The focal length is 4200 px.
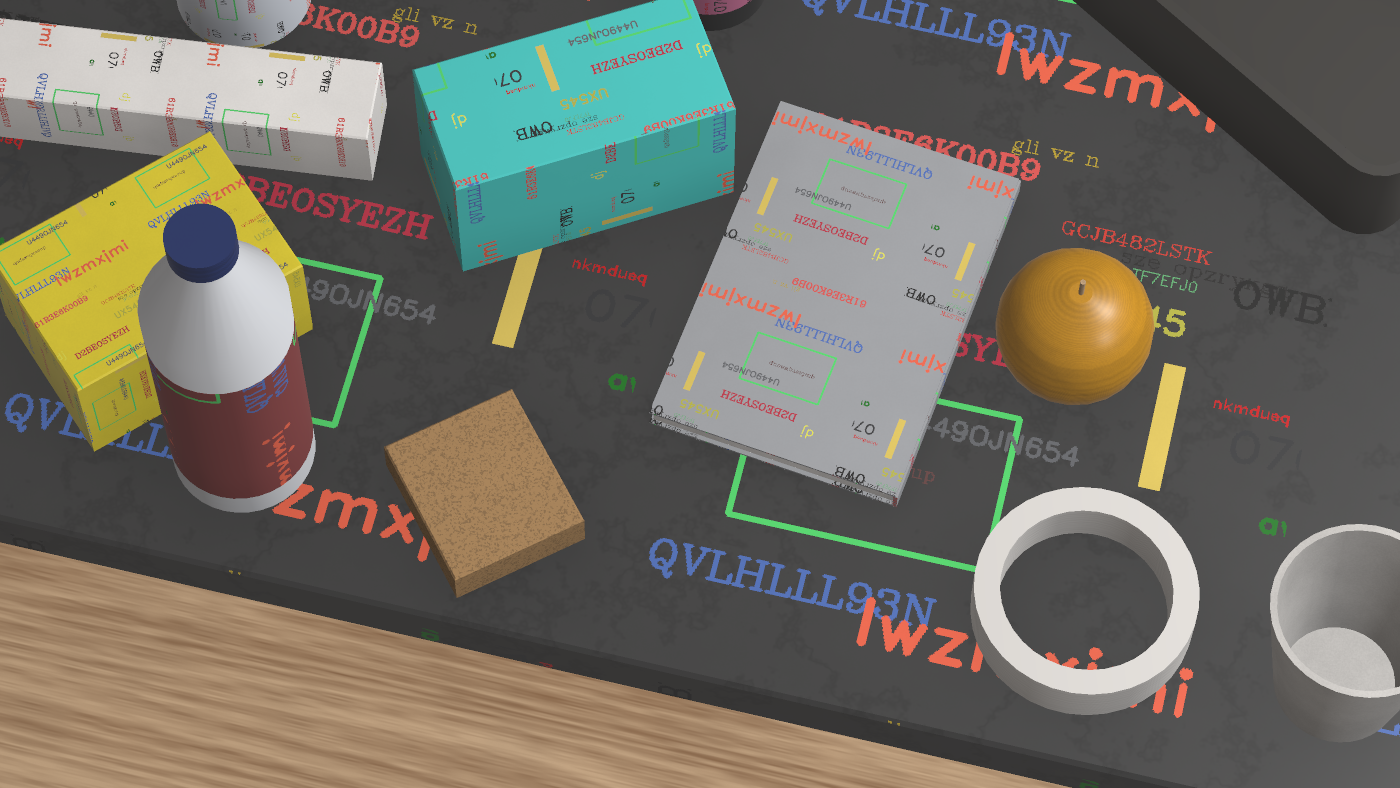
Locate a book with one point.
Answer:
(836,303)

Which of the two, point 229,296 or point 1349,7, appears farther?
point 1349,7

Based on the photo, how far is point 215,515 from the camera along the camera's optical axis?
1.879m

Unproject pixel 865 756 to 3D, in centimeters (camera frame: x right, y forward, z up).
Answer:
(11.2, 284.6, -24.5)

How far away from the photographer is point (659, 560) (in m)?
1.871

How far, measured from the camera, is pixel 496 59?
6.213 ft

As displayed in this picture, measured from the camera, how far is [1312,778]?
1.828 meters

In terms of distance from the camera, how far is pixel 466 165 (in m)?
1.869

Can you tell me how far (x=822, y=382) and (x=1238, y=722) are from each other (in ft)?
0.791

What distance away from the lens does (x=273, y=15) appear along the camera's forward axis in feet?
6.432

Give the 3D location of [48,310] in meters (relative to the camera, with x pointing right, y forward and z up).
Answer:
(-0.287, 1.854, 0.037)

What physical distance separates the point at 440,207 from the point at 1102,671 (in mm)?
381

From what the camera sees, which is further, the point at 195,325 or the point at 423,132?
the point at 423,132

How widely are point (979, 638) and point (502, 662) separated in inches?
41.84

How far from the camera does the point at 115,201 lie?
1.878 meters

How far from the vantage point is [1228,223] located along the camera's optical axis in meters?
1.948

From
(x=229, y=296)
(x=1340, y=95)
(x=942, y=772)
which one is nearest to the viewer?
(x=229, y=296)

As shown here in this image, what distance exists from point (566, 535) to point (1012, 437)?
208 mm
